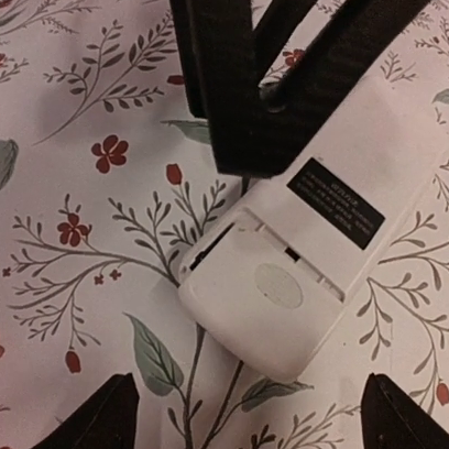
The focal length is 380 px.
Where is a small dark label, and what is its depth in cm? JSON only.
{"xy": [321, 190], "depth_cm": 13.6}
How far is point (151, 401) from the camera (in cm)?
11.7
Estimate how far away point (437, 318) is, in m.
0.14
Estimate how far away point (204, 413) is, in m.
0.12
